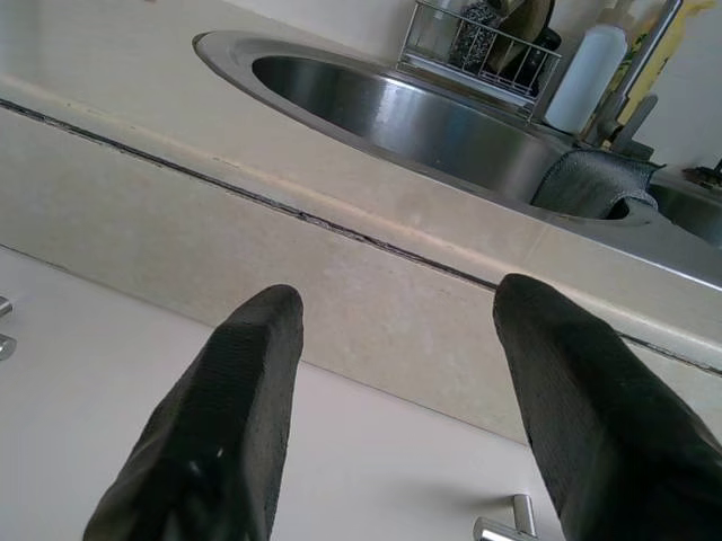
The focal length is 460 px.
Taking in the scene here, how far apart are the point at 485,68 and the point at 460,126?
0.346 ft

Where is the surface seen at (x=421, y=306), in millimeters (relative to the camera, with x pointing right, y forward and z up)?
(25, 191, -17)

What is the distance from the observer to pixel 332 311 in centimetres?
20.1

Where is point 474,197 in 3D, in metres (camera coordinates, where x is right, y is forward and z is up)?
(0.060, 0.246, 0.036)

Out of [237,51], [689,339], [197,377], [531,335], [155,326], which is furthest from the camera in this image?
[237,51]

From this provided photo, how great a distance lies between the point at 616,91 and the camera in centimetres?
56.8

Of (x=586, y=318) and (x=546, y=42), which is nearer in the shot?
(x=586, y=318)

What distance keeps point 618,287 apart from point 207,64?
29.0 cm

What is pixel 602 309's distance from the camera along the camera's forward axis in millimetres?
182

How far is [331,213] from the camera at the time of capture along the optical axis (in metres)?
0.182

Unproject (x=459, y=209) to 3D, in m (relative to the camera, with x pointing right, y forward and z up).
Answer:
(0.047, 0.221, 0.027)

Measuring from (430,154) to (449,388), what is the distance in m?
0.458

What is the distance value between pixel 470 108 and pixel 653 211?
0.836ft

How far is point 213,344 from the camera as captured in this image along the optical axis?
70 mm

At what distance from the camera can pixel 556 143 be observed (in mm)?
575

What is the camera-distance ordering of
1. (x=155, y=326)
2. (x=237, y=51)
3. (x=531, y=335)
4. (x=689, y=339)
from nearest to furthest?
(x=531, y=335), (x=689, y=339), (x=155, y=326), (x=237, y=51)

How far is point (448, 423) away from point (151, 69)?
9.96 inches

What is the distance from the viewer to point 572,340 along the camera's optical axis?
7.3 cm

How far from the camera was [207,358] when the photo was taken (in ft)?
0.218

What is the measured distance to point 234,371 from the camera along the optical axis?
64 millimetres

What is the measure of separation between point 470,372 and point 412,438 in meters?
0.056

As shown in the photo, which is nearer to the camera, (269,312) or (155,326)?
(269,312)

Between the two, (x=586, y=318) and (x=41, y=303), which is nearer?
(x=586, y=318)
